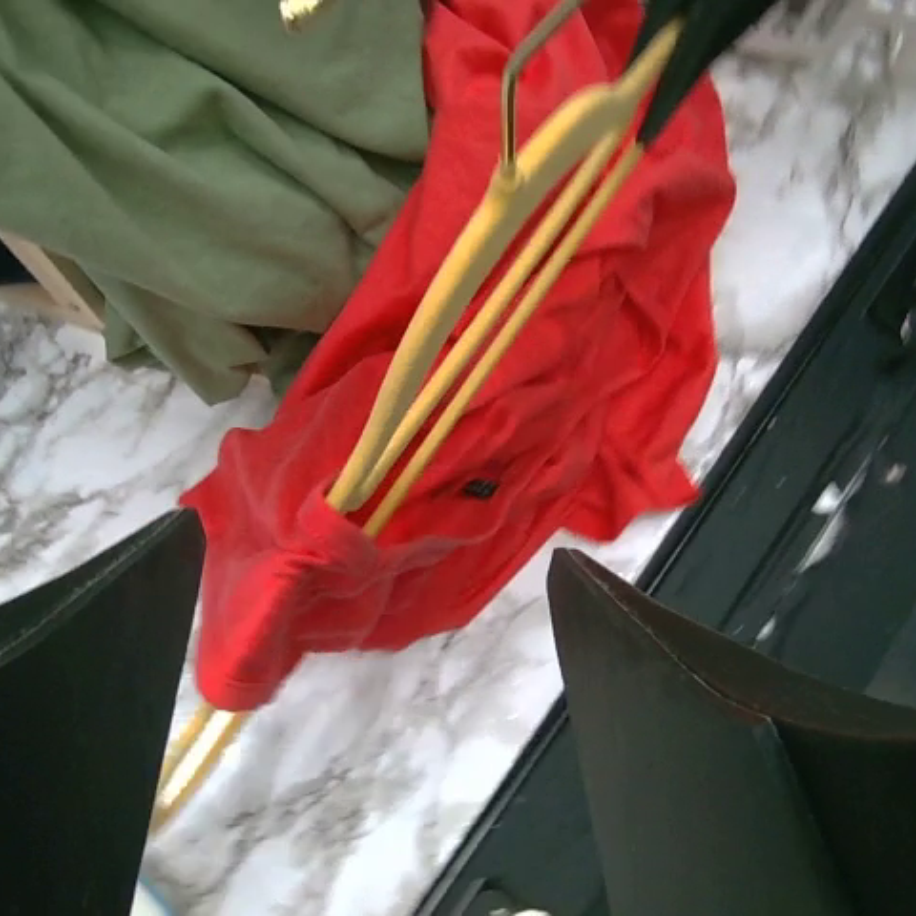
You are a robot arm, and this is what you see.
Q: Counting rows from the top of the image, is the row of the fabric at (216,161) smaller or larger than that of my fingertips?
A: Smaller
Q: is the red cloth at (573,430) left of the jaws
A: No
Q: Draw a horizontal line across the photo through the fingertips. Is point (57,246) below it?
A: No
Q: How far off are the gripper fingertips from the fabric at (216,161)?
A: 23.1 centimeters
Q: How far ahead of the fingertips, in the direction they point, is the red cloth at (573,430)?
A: 20.4 centimeters
